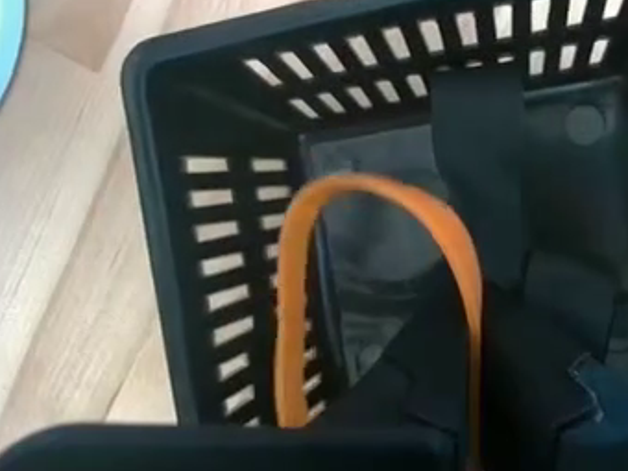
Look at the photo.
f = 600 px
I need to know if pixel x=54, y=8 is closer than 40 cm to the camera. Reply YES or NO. YES
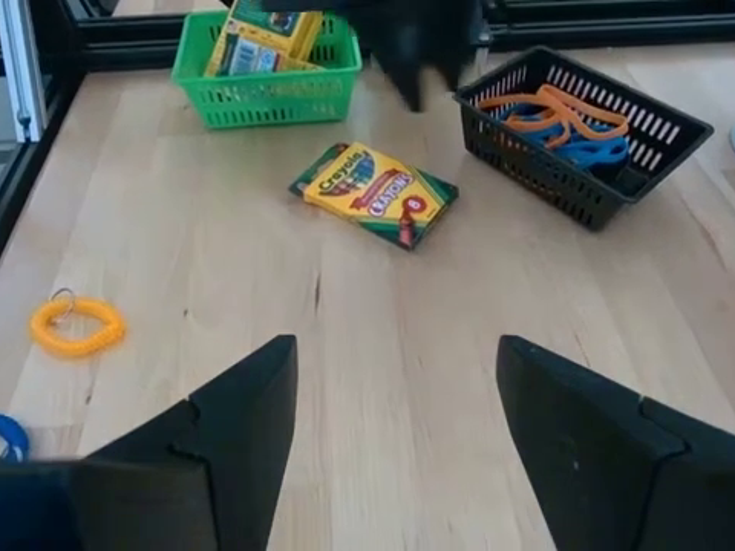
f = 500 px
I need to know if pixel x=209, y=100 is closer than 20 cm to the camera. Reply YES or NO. NO
